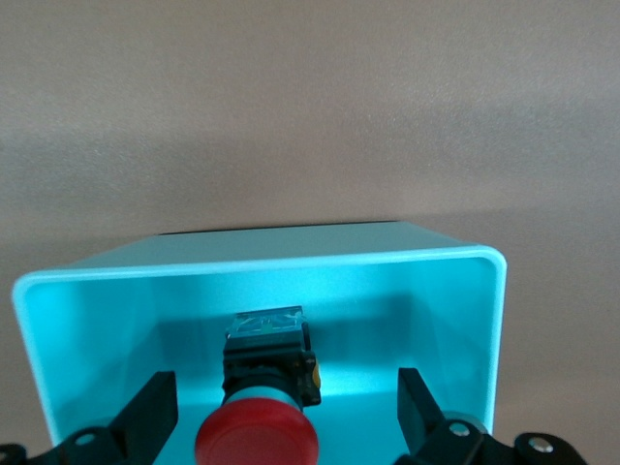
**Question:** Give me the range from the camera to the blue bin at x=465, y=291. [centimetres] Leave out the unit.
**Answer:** 13.0

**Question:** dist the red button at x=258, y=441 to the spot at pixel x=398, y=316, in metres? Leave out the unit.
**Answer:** 0.103

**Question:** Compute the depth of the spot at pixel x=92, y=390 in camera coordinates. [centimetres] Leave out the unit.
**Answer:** 13.5

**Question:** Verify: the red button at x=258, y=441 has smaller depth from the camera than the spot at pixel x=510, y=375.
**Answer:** yep

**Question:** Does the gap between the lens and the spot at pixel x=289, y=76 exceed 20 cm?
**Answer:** nope

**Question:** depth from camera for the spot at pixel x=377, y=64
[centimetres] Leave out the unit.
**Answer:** 16.3

